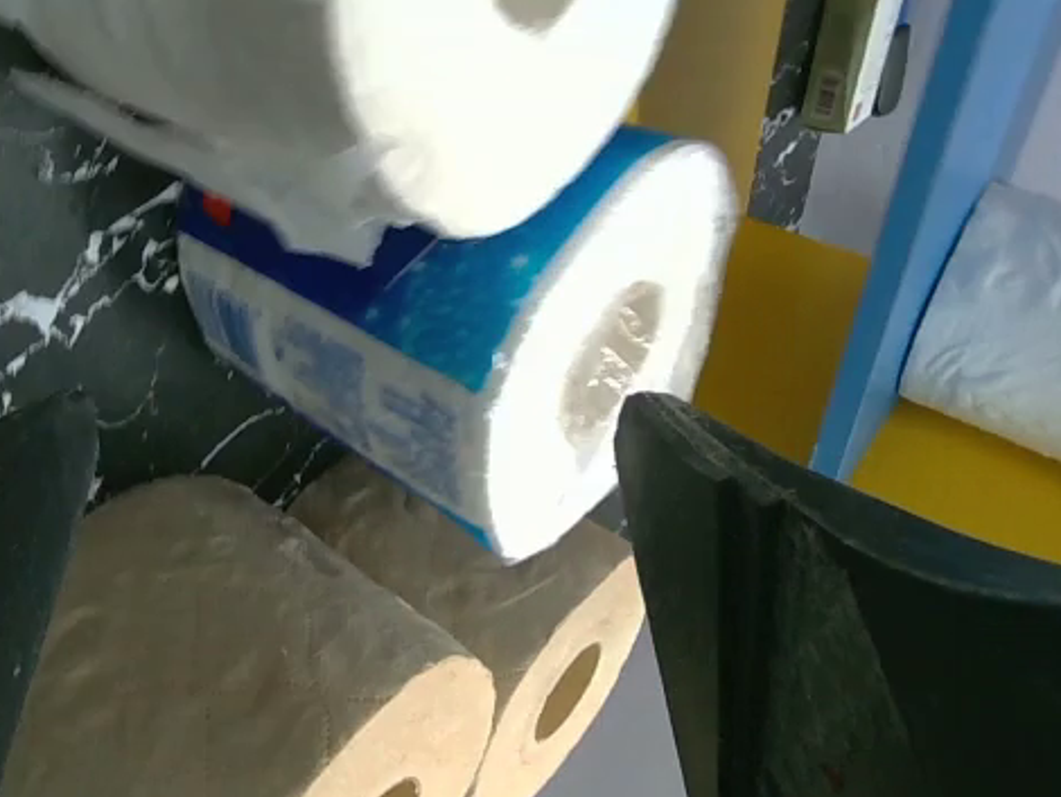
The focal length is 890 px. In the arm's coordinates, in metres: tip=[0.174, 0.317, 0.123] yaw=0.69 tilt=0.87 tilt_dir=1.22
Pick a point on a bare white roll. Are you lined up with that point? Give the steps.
Bare white roll: pixel (1016, 355)
Where the gripper would land, going straight down: (47, 233)
Error right in the image ~ 0.300 m
Error up in the image ~ -0.089 m
Image right, in the arm's axes = (cos(yaw), sin(yaw)) = (cos(0.69), sin(0.69)) = (0.771, 0.637)
Image up, in the arm's axes = (-sin(yaw), cos(yaw)) = (-0.637, 0.771)
Move = error right * image right + error up * image up = 0.300 * (0.771, 0.637) + (-0.089) * (-0.637, 0.771) = (0.288, 0.122) m
Target = tip + move = (0.174, 0.317) + (0.288, 0.122) = (0.462, 0.439) m
Length of the move = sqrt(0.288**2 + 0.122**2) = 0.313 m
Lined up (within 0.02 m)? 0.313 >= 0.02, so no
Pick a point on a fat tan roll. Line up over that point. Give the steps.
Fat tan roll: pixel (233, 687)
Where the gripper would land, going straight down: (47, 233)
Error right in the image ~ -0.008 m, ignoring height (the point only appears right of the landing spot because of the viewpoint)
Error up in the image ~ -0.091 m
Image right, in the arm's axes = (cos(yaw), sin(yaw)) = (cos(0.69), sin(0.69)) = (0.771, 0.637)
Image up, in the arm's axes = (-sin(yaw), cos(yaw)) = (-0.637, 0.771)
Move = error right * image right + error up * image up = -0.008 * (0.771, 0.637) + (-0.091) * (-0.637, 0.771) = (0.052, -0.075) m
Target = tip + move = (0.174, 0.317) + (0.052, -0.075) = (0.226, 0.242) m
Length of the move = sqrt(0.052**2 + (-0.075)**2) = 0.091 m
Lined up before moving (within 0.02 m)? 0.091 >= 0.02, so no
